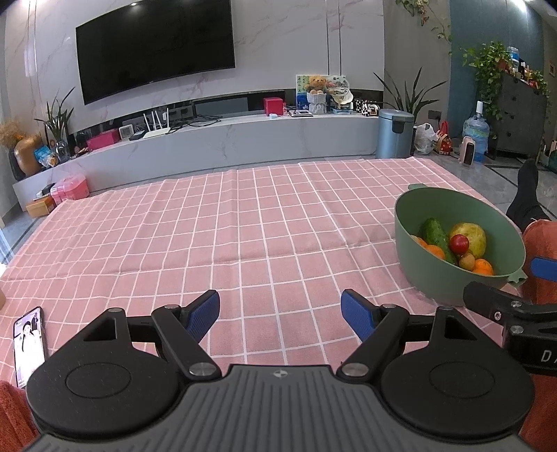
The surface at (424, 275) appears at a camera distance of 0.8 ft.
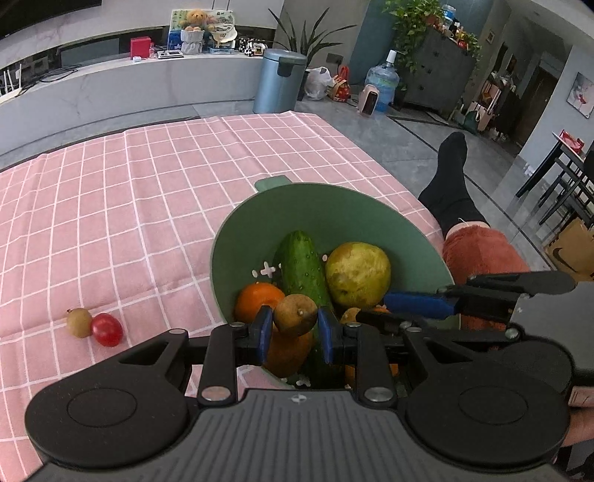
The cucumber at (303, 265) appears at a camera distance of 0.8 ft.
